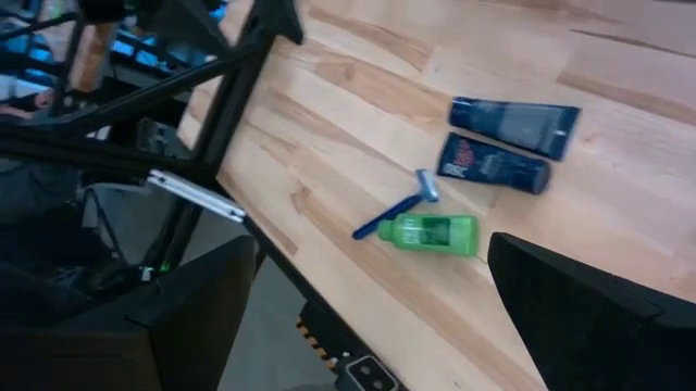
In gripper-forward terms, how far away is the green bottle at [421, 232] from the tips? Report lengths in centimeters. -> About 20.6 cm.
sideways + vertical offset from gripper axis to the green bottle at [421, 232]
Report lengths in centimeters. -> Right: 5.9 cm; down: 9.7 cm.
